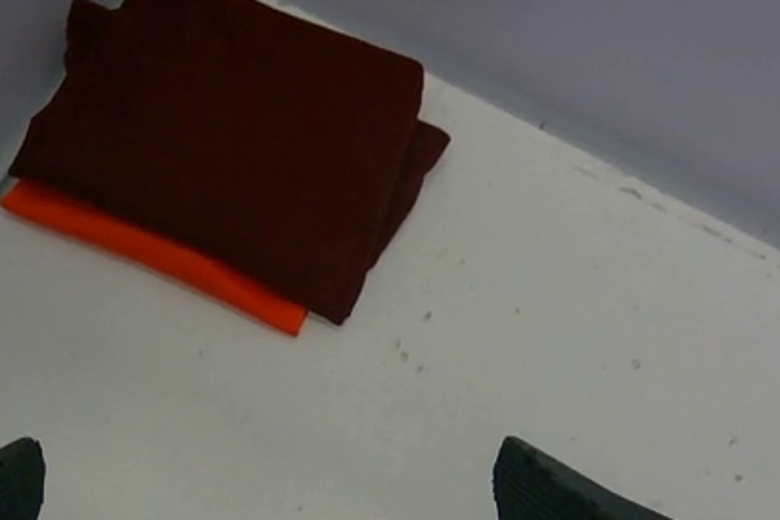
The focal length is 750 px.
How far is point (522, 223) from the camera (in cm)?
58.9
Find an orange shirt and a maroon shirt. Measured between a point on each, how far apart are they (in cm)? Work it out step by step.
Orange shirt: pixel (156, 252), depth ≈ 51.2 cm
Maroon shirt: pixel (232, 131), depth ≈ 52.7 cm
Difference across the image ≈ 10.1 cm
Depth difference = 52.7 - 51.2 = 1.5 cm
Straight-line distance = √(difference across the image² + depth difference²) = √(10.1² + 1.5²) = 10.2 cm
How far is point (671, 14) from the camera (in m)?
0.52
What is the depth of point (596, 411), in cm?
54.4
